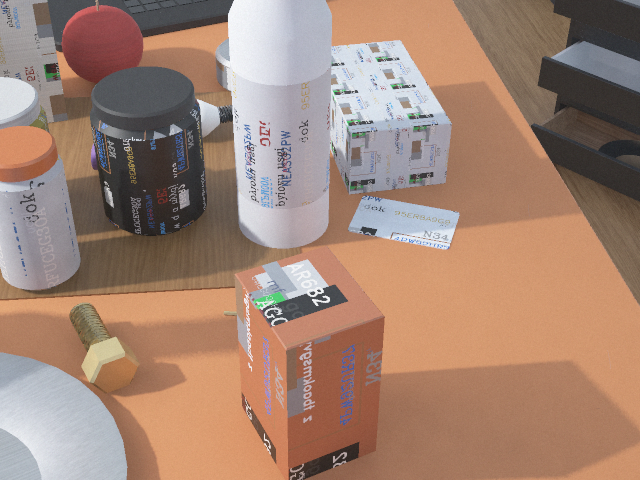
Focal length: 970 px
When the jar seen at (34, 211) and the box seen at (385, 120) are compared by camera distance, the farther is the box.
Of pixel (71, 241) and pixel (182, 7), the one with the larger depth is pixel (182, 7).
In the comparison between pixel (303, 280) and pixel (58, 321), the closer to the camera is pixel (303, 280).
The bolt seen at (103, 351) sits 65.7 cm from the camera.
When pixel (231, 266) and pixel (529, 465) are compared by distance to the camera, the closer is pixel (529, 465).
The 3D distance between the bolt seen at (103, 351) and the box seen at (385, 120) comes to 32.3 cm.
